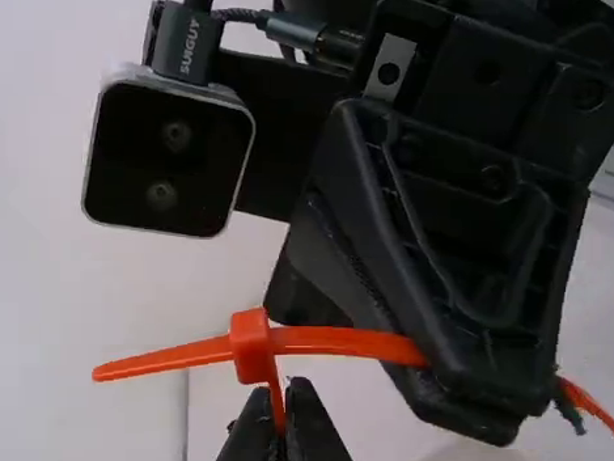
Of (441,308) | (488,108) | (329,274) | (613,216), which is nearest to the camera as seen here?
(441,308)

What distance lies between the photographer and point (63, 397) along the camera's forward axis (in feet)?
2.15

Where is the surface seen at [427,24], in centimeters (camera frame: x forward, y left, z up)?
(13.6, -3.2, 5.5)

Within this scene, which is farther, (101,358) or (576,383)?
(101,358)

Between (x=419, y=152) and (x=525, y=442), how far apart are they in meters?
0.44

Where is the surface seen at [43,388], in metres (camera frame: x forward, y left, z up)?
(0.636, 0.337, -0.202)

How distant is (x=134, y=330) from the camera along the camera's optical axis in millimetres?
916

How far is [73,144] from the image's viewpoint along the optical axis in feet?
2.64

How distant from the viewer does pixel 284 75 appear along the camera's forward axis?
0.489 feet

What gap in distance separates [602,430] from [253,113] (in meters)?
0.44

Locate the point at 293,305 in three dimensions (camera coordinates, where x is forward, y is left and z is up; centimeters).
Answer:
(15.4, 0.4, -2.3)

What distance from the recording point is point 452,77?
5.38 inches

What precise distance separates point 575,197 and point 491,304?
32mm

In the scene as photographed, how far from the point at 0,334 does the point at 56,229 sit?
0.25 meters

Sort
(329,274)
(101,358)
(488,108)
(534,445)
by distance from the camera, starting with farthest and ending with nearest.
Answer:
(101,358)
(534,445)
(488,108)
(329,274)

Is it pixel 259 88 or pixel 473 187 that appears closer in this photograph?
pixel 473 187

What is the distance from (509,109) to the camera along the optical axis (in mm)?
137

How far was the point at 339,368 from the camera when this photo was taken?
0.72 m

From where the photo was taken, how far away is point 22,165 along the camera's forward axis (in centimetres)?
79.5

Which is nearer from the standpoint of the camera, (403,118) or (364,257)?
(364,257)

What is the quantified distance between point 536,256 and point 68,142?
0.83m

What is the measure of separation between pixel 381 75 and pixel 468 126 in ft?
0.09

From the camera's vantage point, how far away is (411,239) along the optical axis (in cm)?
9.6
